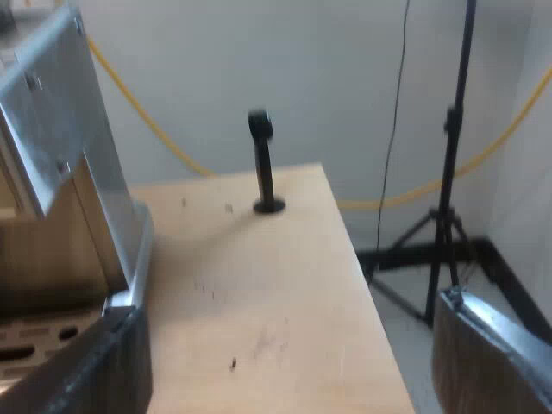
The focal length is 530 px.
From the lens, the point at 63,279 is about 0.55 m away.
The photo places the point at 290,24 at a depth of 1.21 m.
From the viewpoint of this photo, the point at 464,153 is 1.46 m away.
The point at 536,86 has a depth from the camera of 1.29 m.
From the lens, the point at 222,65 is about 1.24 m away.
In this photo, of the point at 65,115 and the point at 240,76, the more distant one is the point at 240,76.
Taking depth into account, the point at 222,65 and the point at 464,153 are 0.70 m apart.
